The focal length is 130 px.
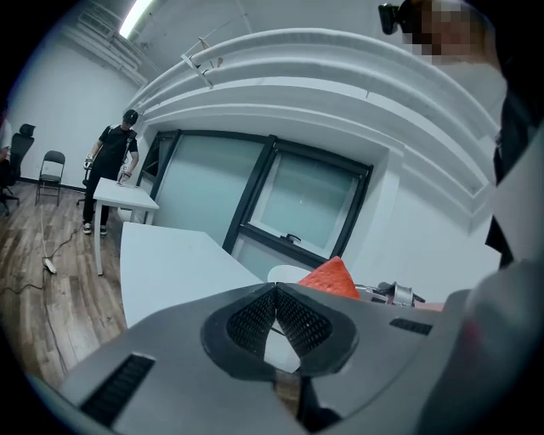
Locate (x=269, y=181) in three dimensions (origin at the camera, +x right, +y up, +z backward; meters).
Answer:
(-0.032, 0.331, -1.115)

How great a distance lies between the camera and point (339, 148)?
33.41 inches

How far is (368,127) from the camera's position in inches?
25.79

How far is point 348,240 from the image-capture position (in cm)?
83.7

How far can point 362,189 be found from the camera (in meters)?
0.86

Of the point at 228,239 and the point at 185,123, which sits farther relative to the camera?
the point at 185,123

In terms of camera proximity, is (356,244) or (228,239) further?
(228,239)

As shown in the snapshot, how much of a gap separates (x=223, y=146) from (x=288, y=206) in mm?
1041

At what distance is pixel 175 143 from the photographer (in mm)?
1520

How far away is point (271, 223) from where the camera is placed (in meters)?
1.10

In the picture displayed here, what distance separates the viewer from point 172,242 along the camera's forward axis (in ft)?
2.01

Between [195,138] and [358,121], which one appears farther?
[195,138]

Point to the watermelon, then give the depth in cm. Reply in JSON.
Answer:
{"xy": [332, 277], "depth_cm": 16.1}

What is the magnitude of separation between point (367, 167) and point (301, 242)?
820 millimetres

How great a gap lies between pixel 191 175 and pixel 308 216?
57.52 inches

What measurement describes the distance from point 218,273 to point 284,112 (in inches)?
44.00

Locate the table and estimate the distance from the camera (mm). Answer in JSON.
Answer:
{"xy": [170, 264], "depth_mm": 443}

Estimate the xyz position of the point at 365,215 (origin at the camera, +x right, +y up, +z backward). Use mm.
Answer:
(592, 19, -726)

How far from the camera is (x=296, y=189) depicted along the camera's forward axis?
3.464 feet
